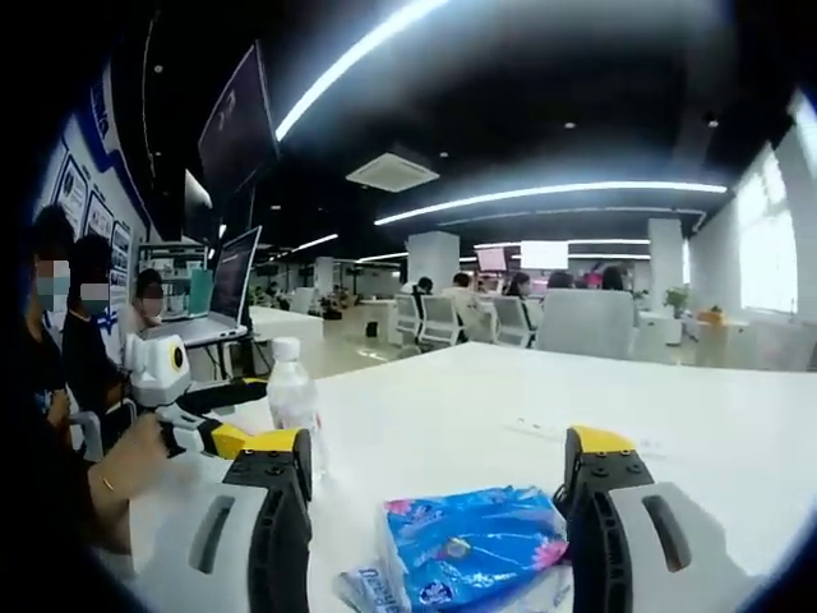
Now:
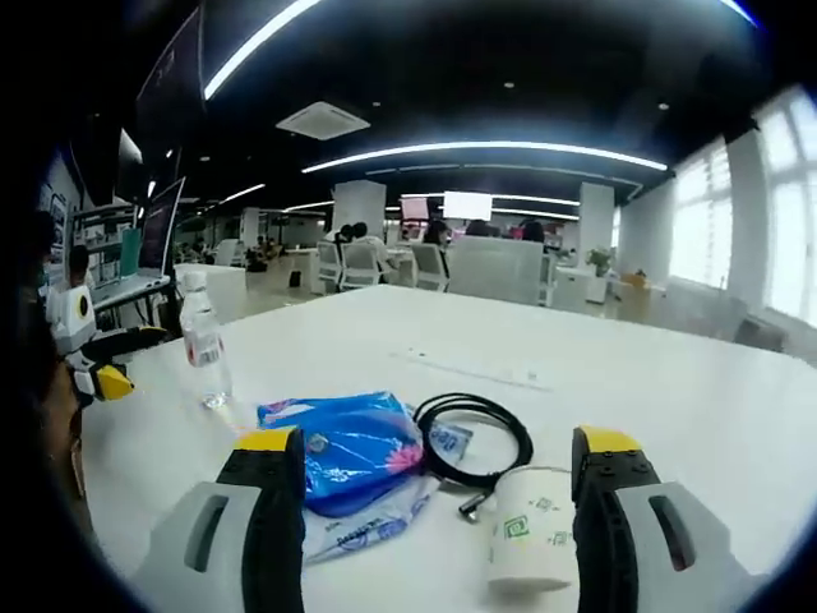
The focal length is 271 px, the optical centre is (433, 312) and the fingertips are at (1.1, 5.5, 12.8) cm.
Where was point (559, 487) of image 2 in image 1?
out of view
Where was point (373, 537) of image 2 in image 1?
out of view
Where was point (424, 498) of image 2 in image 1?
[565, 590]
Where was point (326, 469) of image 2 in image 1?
[467, 575]
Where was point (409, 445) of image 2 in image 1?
[553, 539]
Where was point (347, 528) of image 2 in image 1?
out of view
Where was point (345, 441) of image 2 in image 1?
[487, 544]
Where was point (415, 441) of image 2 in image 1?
[560, 534]
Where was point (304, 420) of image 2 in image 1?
[444, 527]
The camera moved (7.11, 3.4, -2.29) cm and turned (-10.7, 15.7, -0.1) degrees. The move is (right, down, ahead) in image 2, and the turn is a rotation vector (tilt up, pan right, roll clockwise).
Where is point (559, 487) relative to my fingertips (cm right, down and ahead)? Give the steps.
Match in image 1: out of view, so can't triangulate
Depth by eye ≈ 13.9 cm
Right of the camera ≈ 8.4 cm
Down from the camera ≈ 11.7 cm
From the fingertips = (right, down, depth) - fingertips = (8.4, 11.7, 13.9) - (1.1, 5.5, 12.8) = (7.3, 6.2, 1.1) cm
If I closed now, would that point be between the fingertips? no
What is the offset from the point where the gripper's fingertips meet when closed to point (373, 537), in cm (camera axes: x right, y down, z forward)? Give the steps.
Match in image 1: out of view, so can't triangulate
Depth by eye ≈ 14.6 cm
Right of the camera ≈ -4.5 cm
Down from the camera ≈ 16.7 cm
From the fingertips = (right, down, depth) - fingertips = (-4.5, 16.7, 14.6) - (1.1, 5.5, 12.8) = (-5.6, 11.2, 1.8) cm
If I closed now, would that point be between the fingertips? no
